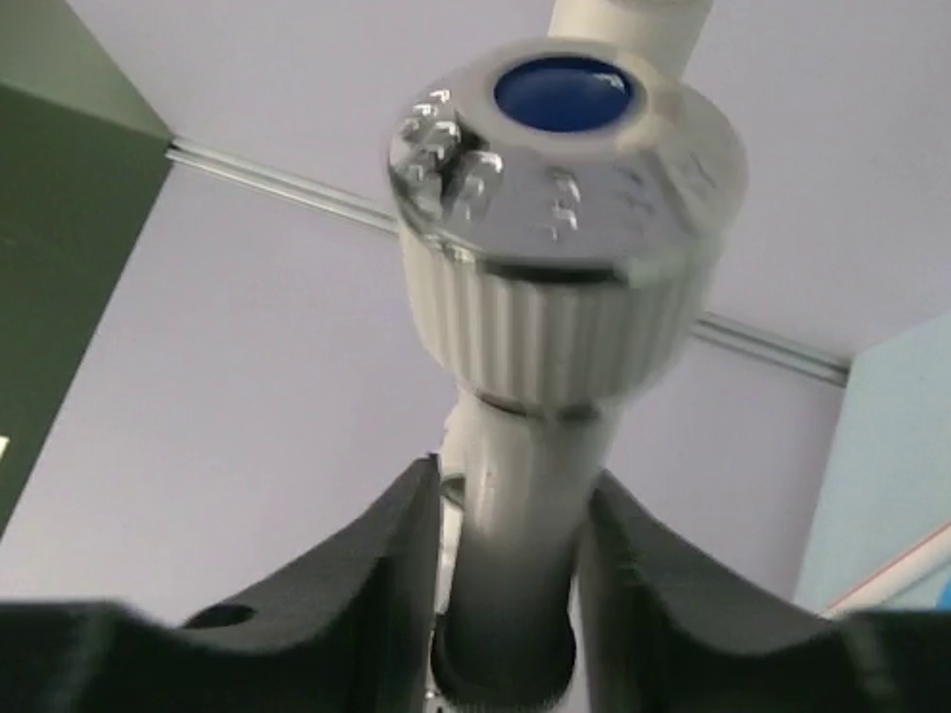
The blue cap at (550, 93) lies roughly 7.7 centimetres from the fingertips.
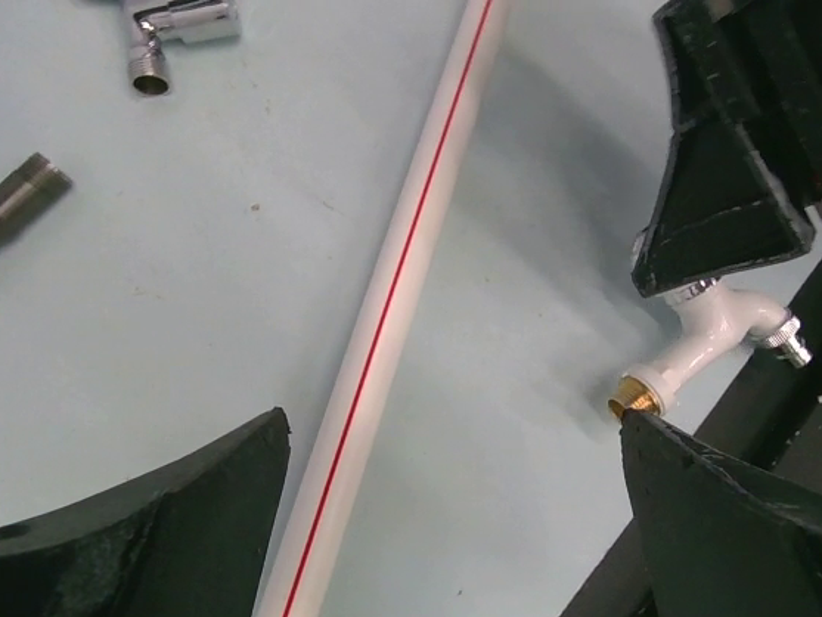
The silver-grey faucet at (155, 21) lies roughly 28.7 centimetres from the fingertips.
